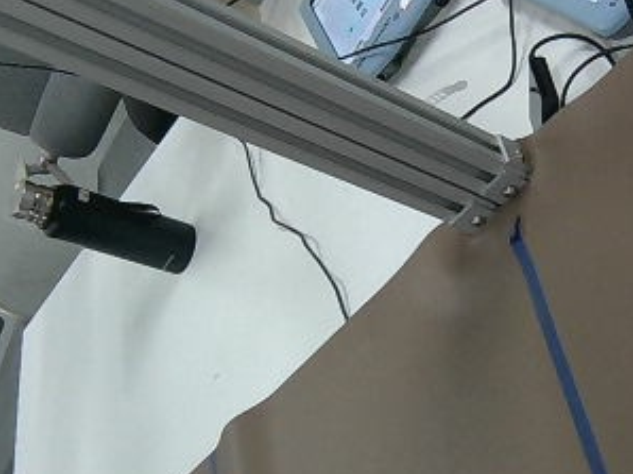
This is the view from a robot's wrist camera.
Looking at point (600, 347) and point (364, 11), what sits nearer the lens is point (600, 347).
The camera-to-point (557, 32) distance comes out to 821 mm.
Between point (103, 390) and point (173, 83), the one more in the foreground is point (173, 83).
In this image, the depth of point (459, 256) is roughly 679 mm.
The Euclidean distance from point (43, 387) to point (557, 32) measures 1155 mm.
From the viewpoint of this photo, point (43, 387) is 1676 mm away.
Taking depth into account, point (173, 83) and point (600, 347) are 280 mm apart.
